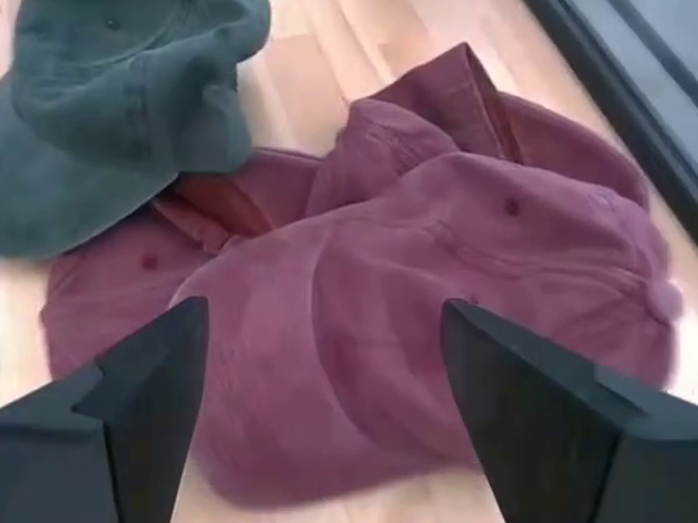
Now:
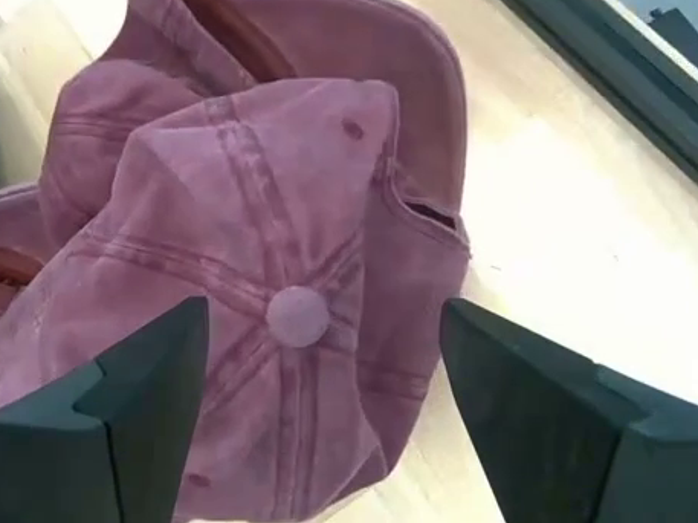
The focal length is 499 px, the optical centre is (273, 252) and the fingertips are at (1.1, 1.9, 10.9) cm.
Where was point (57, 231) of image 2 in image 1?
[319, 199]
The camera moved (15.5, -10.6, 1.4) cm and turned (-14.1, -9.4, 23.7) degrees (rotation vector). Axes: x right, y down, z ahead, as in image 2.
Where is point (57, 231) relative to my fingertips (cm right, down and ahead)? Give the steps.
Match in image 1: (319, 199)
Lens distortion: small
Without the rotation = (319, 199) rotated by (14.1, 9.4, -23.7) degrees = (353, 36)
Shift in x = 353 − 57 = 296 px
Pixels from centre = 353 − 273 = 80 px
Depth = (focal length × move right − pixels from centre × move ahead) / shift = (499 × 15.5 − 80 × 1.4) / 296 = (7734.5 − 112) / 296 = 7622.5 / 296 = 25.8 cm
Right of the camera = (x − centre x) × depth / focal length = (57 − 273) × 25.8 / 499 = -11.2 cm
Down from the camera = (y − centre y) × depth / focal length = (231 − 252) × 25.8 / 499 = -1.1 cm
From the fingertips = (right, down, depth) − fingertips = (-11.2, -1.1, 25.8) − (1.1, 1.9, 10.9) = (-12.3, -3.0, 14.9) cm
If I closed now, would that point be between the fingertips? no
